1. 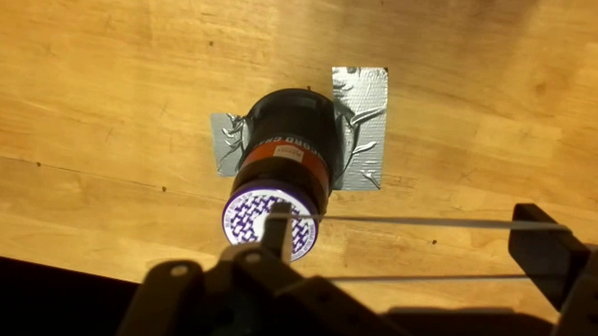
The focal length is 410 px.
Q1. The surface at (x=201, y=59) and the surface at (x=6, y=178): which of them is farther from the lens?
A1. surface at (x=6, y=178)

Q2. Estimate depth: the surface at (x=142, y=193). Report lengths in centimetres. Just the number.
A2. 45.8

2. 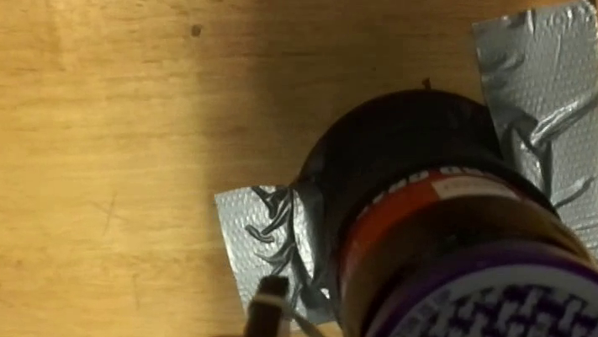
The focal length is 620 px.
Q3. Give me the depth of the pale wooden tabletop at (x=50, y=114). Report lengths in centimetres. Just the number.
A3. 25.7

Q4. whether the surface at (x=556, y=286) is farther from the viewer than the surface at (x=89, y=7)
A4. No.

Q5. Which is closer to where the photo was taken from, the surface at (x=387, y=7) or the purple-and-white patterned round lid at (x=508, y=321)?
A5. purple-and-white patterned round lid at (x=508, y=321)

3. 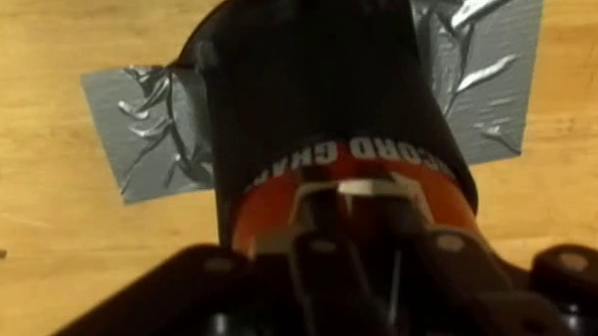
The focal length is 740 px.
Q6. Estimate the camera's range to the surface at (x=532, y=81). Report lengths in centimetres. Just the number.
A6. 29.4

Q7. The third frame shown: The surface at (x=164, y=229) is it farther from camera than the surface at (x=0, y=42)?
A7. Yes.

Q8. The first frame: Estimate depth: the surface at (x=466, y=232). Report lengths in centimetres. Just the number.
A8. 42.7

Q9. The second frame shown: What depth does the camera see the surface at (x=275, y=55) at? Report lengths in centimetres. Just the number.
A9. 24.9

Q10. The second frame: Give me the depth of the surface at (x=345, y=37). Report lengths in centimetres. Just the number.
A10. 24.7

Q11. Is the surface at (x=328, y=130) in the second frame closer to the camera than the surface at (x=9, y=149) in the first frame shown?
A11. Yes.

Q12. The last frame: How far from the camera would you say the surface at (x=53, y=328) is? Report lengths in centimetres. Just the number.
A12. 36.3

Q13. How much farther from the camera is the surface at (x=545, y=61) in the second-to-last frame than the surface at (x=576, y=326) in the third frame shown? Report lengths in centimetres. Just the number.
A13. 12.4

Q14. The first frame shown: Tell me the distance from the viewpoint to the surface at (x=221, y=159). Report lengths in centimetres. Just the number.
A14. 42.3

